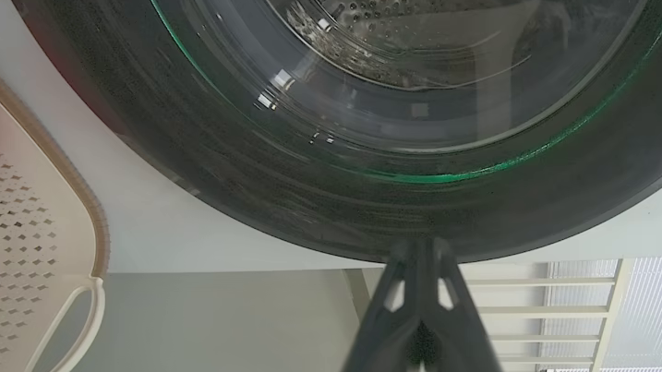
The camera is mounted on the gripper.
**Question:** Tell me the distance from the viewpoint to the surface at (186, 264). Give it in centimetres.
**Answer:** 50.9 centimetres

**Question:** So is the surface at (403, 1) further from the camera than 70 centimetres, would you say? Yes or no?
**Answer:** no

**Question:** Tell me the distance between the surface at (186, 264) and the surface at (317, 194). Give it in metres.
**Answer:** 0.216 metres

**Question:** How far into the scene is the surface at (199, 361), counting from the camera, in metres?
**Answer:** 0.830 metres

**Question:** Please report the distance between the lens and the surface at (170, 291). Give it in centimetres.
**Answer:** 77.2 centimetres

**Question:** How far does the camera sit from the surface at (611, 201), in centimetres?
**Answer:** 29.5 centimetres

